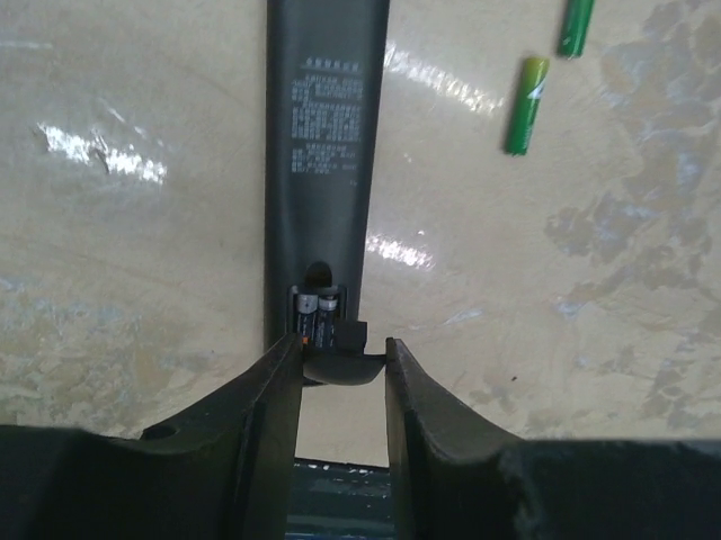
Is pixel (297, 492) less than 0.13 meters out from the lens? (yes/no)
no

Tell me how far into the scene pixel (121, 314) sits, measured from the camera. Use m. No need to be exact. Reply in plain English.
Pixel (121, 314) appears at a camera distance of 0.20 meters.

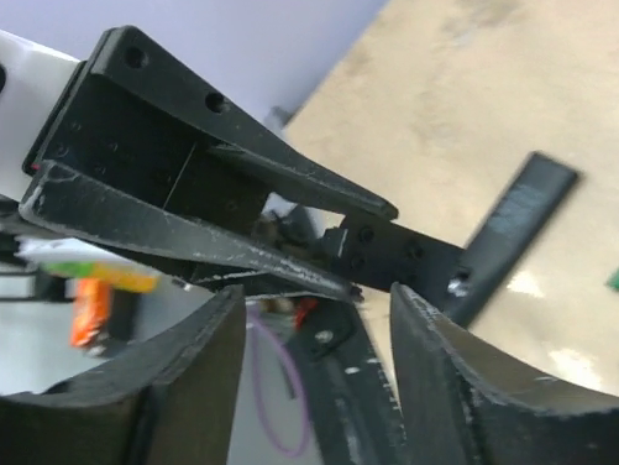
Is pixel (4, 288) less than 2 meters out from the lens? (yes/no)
no

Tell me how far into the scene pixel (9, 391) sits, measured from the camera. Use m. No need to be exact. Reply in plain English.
Pixel (9, 391) appears at a camera distance of 2.21 meters.

